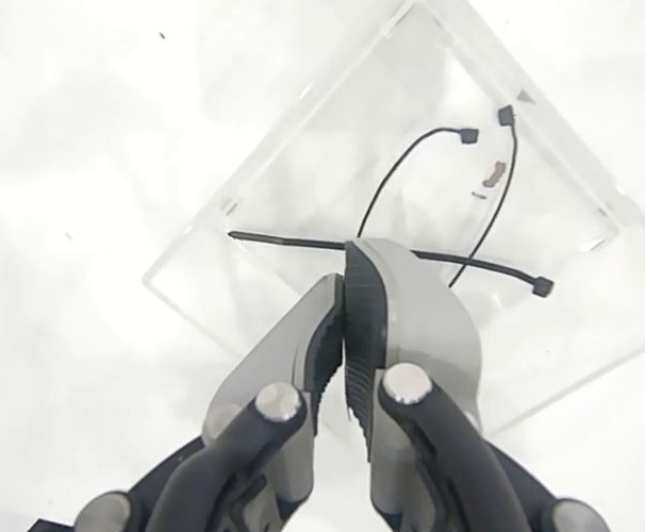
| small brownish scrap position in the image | (493,177) |
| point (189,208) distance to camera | 15.3 cm. |
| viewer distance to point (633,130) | 12.2 cm. |
